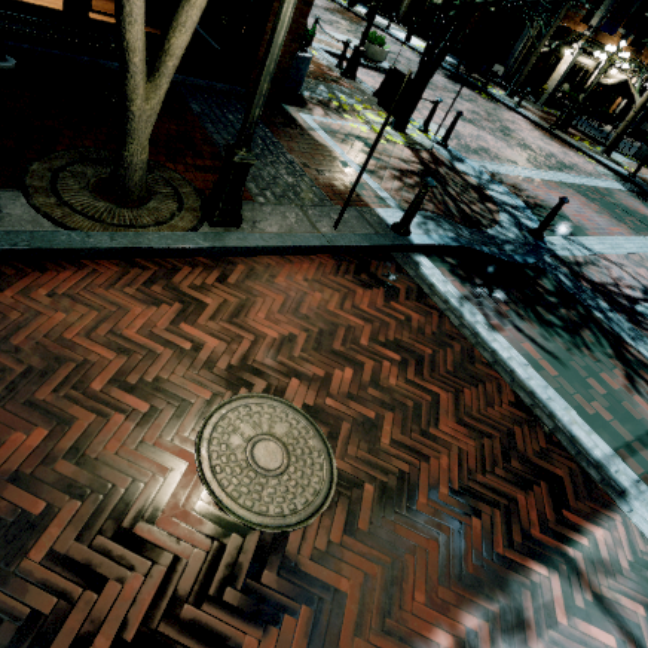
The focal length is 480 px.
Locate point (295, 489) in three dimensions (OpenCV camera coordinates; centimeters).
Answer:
(-21, 111, 343)

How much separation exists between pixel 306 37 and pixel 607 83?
21008mm

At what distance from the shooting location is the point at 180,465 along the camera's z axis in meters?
3.22

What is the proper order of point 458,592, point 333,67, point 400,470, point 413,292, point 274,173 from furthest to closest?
point 333,67 > point 274,173 > point 413,292 > point 400,470 > point 458,592

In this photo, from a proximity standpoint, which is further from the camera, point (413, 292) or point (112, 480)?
point (413, 292)

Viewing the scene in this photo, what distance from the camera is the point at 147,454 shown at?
10.4 ft

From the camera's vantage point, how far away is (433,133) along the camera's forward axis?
12.2 metres

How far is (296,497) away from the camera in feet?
11.2

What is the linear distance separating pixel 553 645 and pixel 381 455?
1531 millimetres

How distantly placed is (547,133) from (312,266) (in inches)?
700

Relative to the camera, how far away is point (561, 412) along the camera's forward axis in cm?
535

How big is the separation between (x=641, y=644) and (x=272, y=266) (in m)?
4.19

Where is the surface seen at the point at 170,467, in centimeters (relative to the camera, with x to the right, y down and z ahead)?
(-101, 92, 318)

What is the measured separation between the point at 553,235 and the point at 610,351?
356 cm

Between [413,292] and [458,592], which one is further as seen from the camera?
[413,292]

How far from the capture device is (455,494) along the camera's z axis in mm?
4009

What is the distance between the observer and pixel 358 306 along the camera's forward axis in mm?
5290

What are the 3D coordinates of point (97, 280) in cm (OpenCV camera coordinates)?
(-199, -39, 402)

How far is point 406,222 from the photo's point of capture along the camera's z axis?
21.5ft

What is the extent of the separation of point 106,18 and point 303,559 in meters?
10.3

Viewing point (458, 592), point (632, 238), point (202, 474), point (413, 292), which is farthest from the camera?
point (632, 238)

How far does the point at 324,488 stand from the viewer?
11.6ft

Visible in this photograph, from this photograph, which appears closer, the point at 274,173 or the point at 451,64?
the point at 274,173
